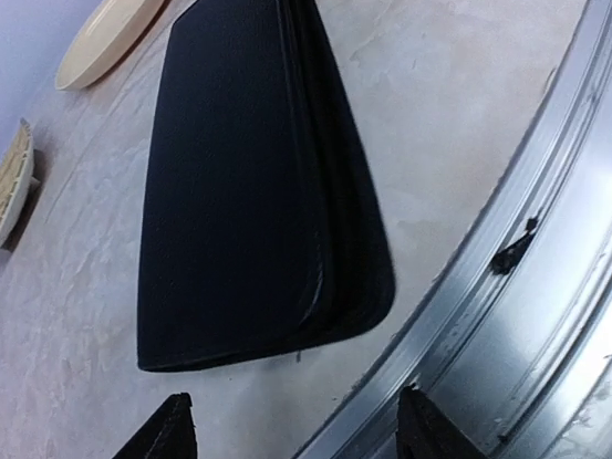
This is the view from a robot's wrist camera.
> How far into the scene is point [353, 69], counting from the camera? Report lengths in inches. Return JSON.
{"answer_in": 6.6}
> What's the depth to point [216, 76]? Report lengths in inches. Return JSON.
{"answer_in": 7.4}
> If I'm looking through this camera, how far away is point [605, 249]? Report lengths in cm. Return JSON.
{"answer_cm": 9.2}
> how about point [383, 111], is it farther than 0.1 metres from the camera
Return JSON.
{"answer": true}
